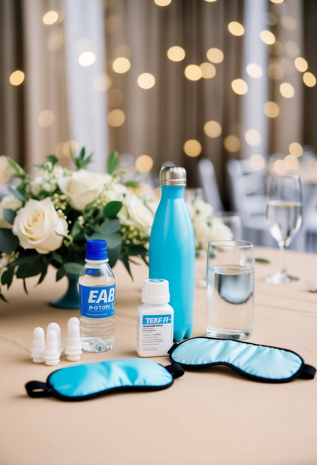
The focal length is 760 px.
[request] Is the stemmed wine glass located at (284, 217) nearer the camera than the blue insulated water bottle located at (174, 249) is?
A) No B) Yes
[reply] A) No
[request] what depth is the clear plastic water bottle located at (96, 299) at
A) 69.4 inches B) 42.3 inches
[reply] B) 42.3 inches
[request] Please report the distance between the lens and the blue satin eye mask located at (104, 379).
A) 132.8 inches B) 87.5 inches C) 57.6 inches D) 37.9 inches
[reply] D) 37.9 inches
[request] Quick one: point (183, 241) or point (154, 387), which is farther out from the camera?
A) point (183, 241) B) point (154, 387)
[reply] A) point (183, 241)
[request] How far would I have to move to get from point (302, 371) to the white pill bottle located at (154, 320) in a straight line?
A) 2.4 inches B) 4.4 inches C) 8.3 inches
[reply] C) 8.3 inches
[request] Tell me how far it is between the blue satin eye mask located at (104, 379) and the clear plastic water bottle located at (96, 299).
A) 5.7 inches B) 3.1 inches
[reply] A) 5.7 inches
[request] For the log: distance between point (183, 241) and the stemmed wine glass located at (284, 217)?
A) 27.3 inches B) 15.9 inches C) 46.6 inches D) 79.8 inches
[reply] B) 15.9 inches
